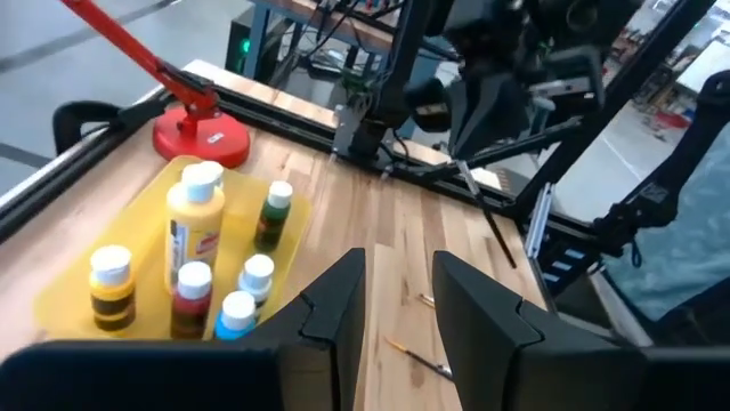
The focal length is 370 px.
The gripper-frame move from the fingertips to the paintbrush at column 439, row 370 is 3.1 in to the right, 11.5 in down and 10.6 in forward.
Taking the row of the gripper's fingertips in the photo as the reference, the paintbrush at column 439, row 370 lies below it.
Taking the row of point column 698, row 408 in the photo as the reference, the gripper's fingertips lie above it.
